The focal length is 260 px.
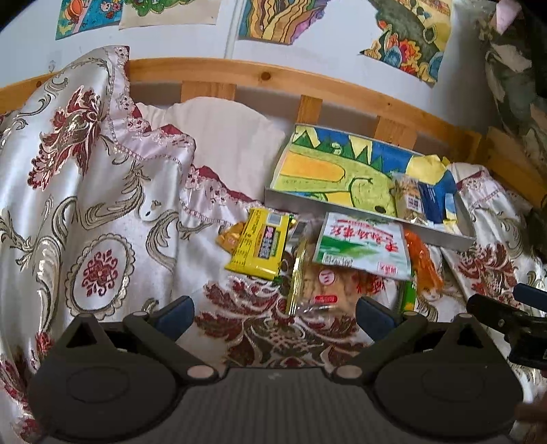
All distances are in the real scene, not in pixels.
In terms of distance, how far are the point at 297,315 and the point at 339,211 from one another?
0.173 meters

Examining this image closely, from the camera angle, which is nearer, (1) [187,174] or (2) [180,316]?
(2) [180,316]

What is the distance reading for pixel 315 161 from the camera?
0.473m

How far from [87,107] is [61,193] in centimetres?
15.0

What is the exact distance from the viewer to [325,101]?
0.501 m

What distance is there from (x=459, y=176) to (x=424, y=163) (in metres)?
0.095

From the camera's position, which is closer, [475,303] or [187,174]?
[475,303]

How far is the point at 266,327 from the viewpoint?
8.59 inches

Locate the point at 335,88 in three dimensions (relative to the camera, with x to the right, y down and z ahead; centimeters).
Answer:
(12.9, -32.2, 47.0)

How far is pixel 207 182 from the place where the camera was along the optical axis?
35.1 centimetres

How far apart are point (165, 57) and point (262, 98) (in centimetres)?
24.3

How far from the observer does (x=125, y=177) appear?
28.6cm

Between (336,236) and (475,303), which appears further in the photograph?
(336,236)

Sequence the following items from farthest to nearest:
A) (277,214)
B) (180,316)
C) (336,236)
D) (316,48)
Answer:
(316,48)
(277,214)
(336,236)
(180,316)

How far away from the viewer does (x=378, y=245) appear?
9.64 inches

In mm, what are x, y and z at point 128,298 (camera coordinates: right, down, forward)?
(-111, 47, 165)

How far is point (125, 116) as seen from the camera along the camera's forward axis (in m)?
0.352

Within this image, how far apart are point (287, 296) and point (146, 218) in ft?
0.549

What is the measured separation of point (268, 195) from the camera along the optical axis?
0.362 meters

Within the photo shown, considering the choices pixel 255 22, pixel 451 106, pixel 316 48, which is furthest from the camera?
pixel 451 106

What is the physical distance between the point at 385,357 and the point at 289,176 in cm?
39.5

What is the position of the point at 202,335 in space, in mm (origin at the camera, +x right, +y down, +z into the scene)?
(-62, 84, 199)

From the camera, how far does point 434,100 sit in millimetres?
528
